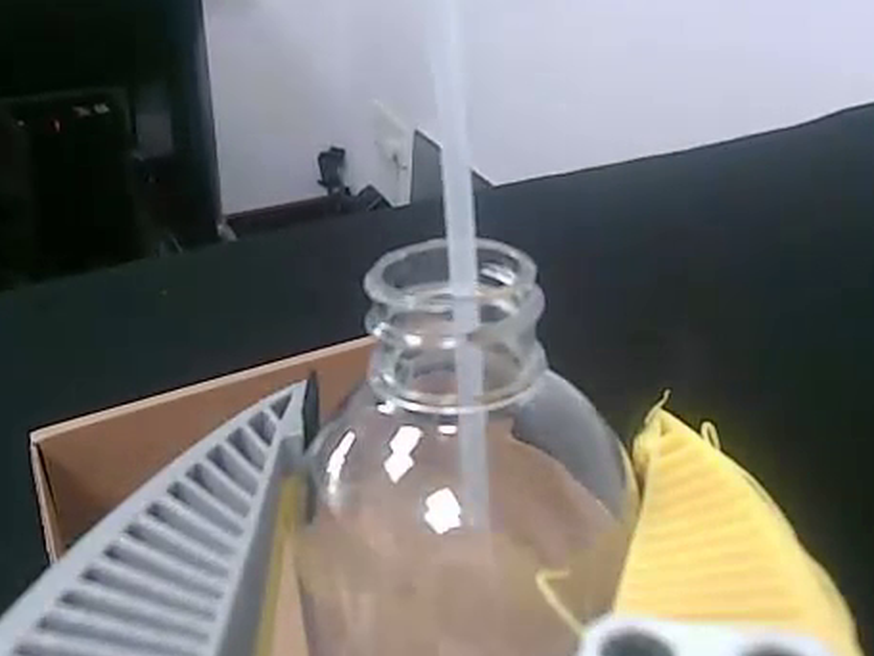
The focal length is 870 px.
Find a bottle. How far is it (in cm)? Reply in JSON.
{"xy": [453, 582], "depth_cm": 10.2}
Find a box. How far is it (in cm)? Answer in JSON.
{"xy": [91, 459], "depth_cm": 32.8}
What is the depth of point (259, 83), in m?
1.79
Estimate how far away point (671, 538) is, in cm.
10.0
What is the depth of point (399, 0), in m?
1.56
